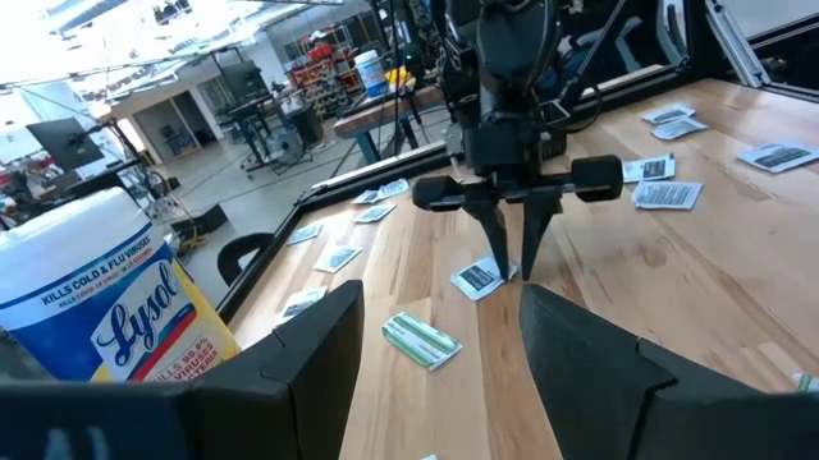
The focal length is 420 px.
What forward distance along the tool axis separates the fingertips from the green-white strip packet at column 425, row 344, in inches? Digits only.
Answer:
8.2
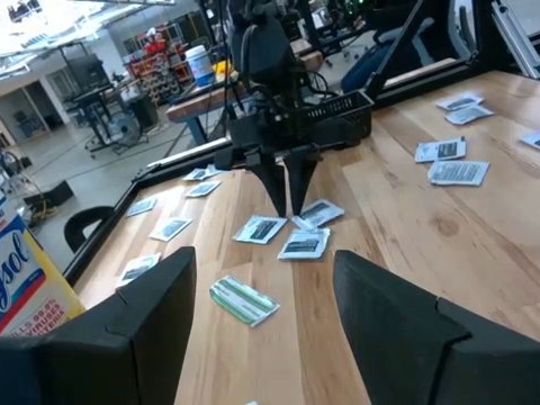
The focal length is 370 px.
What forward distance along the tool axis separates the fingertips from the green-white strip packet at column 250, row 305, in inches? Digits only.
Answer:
8.1
